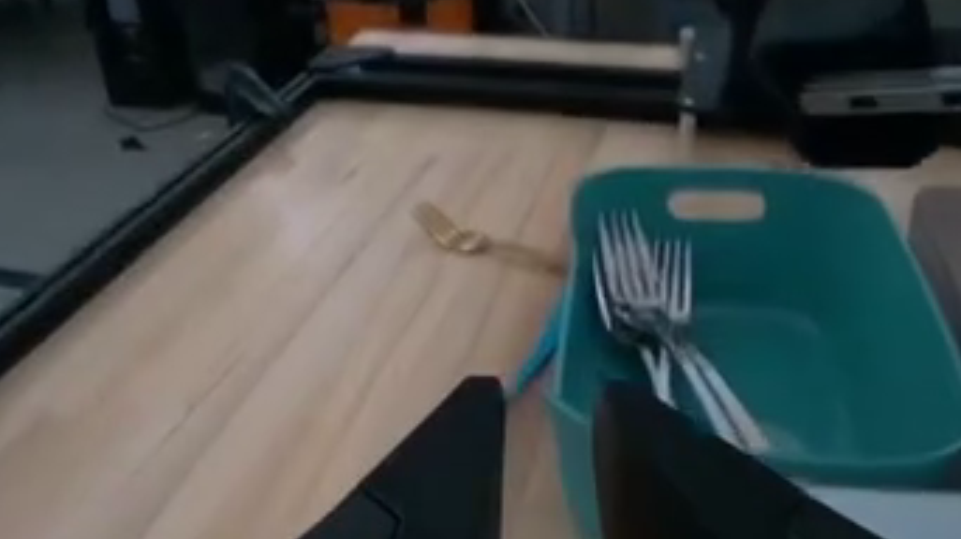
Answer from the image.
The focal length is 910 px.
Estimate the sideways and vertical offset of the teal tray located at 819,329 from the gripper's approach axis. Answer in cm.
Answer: The sideways and vertical offset from the gripper's axis to the teal tray located at 819,329 is 16.2 cm to the right and 13.0 cm down.
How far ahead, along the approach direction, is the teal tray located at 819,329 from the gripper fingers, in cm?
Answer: The remaining forward travel before the fingers are even with the teal tray located at 819,329 is 32.9 cm.
